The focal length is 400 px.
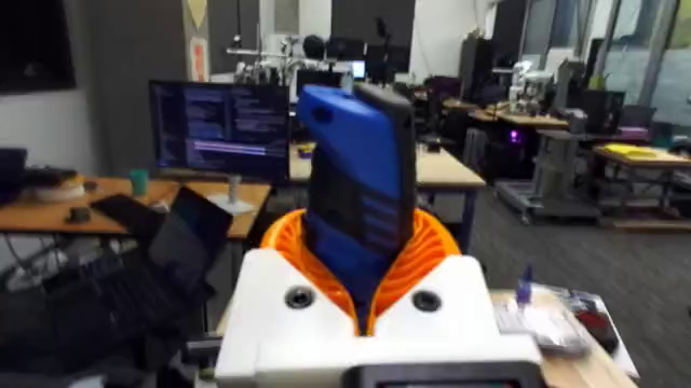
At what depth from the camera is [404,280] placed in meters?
0.14

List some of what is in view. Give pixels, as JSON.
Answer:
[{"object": "blue screwdriver", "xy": [525, 289]}]

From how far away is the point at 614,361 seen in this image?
759 millimetres

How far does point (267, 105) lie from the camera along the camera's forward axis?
4.930ft

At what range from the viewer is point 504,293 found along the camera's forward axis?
89.7 centimetres

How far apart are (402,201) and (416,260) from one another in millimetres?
23

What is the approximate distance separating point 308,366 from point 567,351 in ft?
2.72

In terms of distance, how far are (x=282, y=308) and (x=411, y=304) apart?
0.127 ft

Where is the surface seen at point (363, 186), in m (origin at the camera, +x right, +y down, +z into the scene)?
(0.005, -0.001, 0.151)

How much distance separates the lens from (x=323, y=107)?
14.6cm

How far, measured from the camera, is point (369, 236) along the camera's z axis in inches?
6.13

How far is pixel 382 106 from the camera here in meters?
0.14

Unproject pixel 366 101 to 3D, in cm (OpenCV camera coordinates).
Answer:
(0.6, -3.2, 14.7)

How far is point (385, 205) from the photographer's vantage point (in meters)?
0.15
